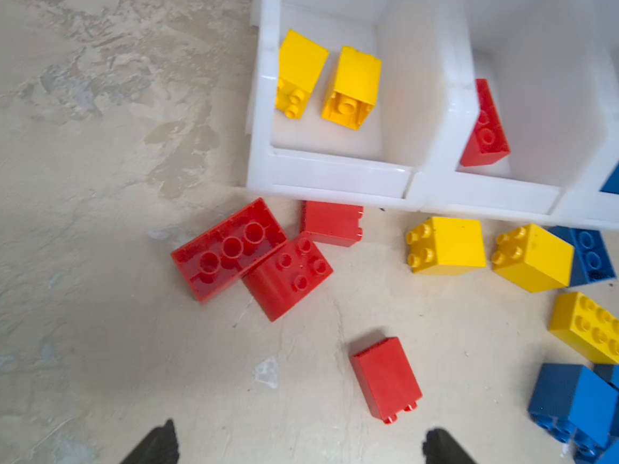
If the wrist turned the camera away from the yellow brick at (x=531, y=259), would it be turning left or right? left
Swiping the yellow brick at (x=531, y=259) toward the gripper: left or right, from the camera's view? left
